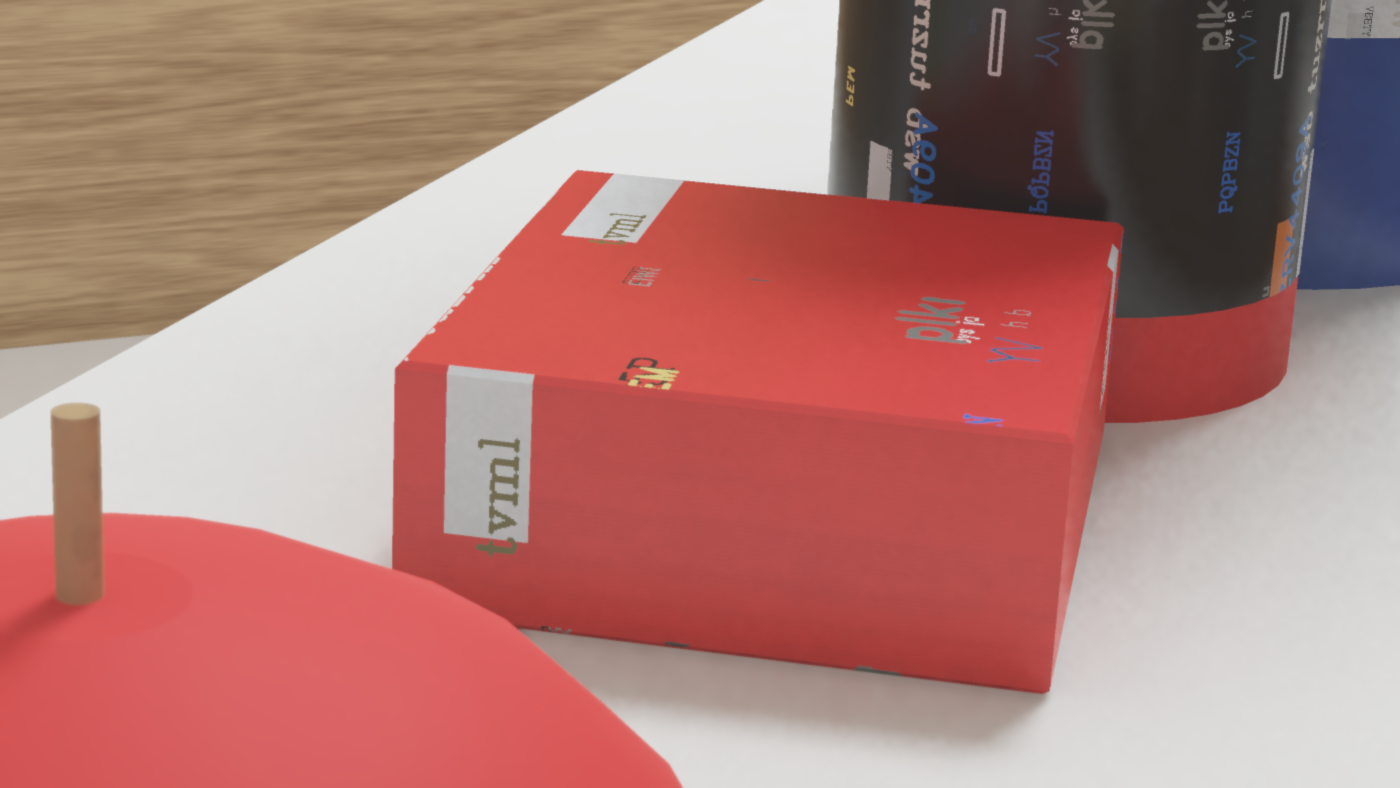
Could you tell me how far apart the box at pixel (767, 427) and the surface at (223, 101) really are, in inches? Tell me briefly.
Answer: About 93.7 inches apart.
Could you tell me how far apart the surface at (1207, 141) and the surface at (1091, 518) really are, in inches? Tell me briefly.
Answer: About 2.2 inches apart.
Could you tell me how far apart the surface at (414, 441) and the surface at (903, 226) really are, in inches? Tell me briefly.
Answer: About 3.3 inches apart.
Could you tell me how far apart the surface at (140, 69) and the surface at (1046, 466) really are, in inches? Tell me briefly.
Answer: About 93.1 inches apart.
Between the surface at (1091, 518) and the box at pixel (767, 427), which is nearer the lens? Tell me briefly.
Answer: Should be the box at pixel (767, 427).
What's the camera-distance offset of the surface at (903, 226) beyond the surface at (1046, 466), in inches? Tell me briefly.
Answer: 2.7 inches more distance.
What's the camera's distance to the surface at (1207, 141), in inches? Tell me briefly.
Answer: Somewhere near 15.6 inches.
